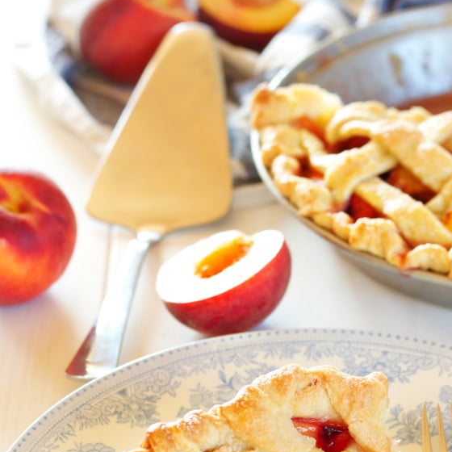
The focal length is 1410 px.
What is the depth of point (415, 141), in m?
0.738
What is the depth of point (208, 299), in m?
0.680
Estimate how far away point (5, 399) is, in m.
0.681
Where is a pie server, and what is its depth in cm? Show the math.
Pixel: (160, 173)
Opposite edges: (93, 376), (204, 25)
Apparent size = sqrt((204 - 93)^2 + (376 - 25)^2) = 368 px
True size ≈ 21.7 cm
Distance = focal length * true size / apparent size = 1410 * 21.7 / 368 = 83.1 cm
